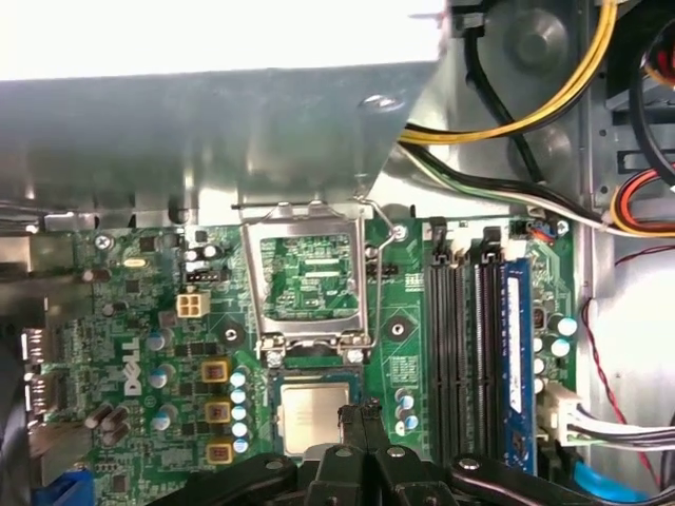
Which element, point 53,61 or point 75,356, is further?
point 75,356

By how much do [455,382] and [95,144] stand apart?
0.530ft

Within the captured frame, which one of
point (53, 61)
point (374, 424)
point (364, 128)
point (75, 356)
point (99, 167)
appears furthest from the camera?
point (75, 356)

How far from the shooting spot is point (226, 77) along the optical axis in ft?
0.158

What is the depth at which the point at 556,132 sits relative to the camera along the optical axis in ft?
0.643

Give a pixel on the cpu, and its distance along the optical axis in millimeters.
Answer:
(312, 416), 184 millimeters

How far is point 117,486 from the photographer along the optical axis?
0.623ft

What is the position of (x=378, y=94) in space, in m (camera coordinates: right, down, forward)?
(0.006, -0.022, 0.055)

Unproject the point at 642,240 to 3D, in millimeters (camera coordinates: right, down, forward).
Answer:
(147, -9, 198)

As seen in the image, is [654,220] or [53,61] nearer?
[53,61]

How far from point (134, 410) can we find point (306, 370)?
3.22 inches

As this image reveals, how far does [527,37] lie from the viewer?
0.646 feet

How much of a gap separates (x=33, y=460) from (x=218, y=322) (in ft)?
0.278

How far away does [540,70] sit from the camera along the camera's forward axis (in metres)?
0.197

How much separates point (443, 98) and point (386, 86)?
0.524 feet

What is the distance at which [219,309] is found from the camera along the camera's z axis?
7.45 inches

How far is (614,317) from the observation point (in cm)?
20.1

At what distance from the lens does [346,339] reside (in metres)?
0.187
